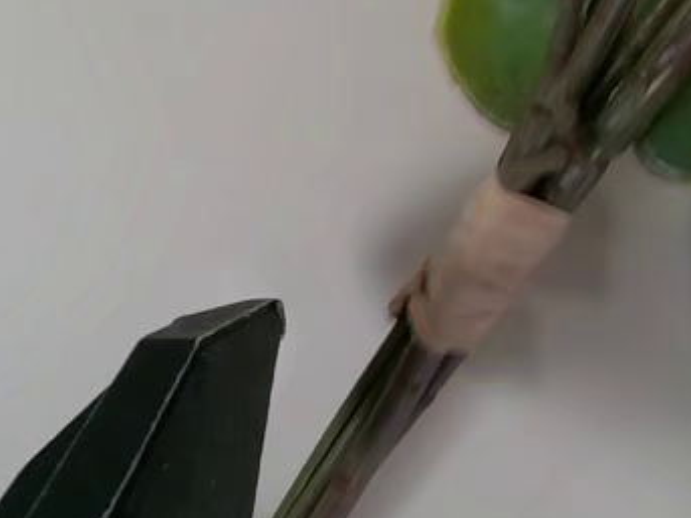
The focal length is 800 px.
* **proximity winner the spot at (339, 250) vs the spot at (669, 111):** The spot at (669, 111).
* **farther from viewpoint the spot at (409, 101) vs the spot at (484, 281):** The spot at (409, 101).
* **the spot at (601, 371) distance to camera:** 11.4 cm.
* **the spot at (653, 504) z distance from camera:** 11.3 cm.
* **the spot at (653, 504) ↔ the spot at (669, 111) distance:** 5.8 cm.
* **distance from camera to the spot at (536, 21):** 9.6 cm.
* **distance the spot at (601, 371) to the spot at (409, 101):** 4.9 cm.
